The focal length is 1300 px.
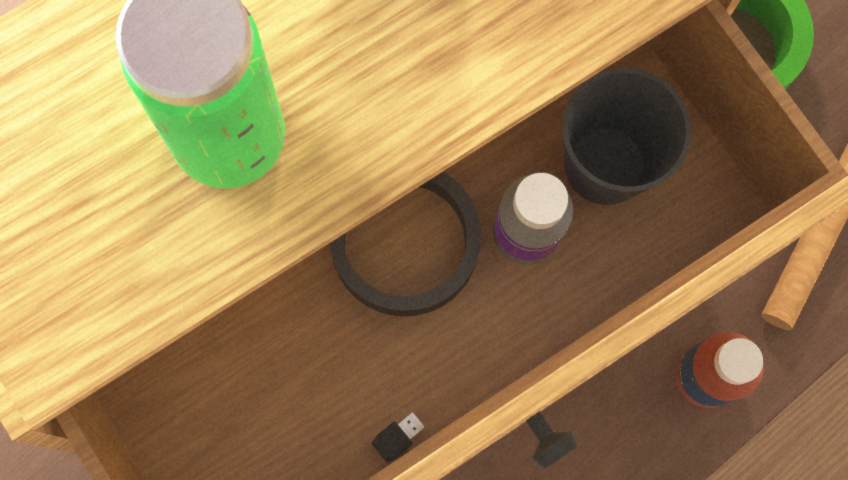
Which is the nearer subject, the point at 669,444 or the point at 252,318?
the point at 252,318

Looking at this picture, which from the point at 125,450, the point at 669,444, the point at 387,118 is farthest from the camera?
the point at 669,444

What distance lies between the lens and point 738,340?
88.2 cm

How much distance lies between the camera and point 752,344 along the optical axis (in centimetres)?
88.2

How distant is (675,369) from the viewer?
0.98m

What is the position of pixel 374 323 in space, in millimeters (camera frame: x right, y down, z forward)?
(-31, 52, 814)

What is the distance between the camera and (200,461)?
0.79m

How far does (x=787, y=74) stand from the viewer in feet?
3.20

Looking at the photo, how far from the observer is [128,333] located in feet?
2.17

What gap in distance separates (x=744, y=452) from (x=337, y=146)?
3.572 feet

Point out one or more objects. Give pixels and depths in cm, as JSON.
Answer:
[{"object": "cup", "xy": [623, 135], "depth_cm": 83.9}, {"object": "bottle", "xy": [720, 370], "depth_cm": 88.0}]

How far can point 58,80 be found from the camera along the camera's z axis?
2.262 feet

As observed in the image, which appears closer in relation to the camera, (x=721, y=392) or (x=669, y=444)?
(x=721, y=392)

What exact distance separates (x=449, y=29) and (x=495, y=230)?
0.16 metres

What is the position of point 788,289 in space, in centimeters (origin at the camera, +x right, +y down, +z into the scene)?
(27.0, 3.7, 96.6)

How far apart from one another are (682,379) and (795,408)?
0.75 meters

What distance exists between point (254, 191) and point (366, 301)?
14.4 centimetres

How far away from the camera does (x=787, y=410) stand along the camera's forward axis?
64.55 inches
